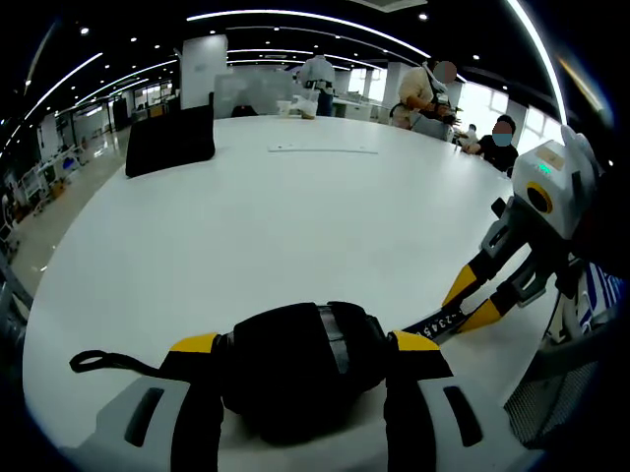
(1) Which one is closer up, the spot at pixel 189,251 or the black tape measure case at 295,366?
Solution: the black tape measure case at 295,366
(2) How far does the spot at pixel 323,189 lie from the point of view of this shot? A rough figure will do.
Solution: approx. 0.33 meters
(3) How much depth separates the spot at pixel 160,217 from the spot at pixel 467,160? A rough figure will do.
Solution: approx. 0.59 meters
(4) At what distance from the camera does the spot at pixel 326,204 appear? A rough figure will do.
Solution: approx. 0.30 meters
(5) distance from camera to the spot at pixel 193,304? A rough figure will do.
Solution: approx. 0.16 meters
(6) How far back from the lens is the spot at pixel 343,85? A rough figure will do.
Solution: approx. 5.17 meters
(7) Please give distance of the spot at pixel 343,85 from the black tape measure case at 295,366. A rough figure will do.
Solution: approx. 7.10 meters
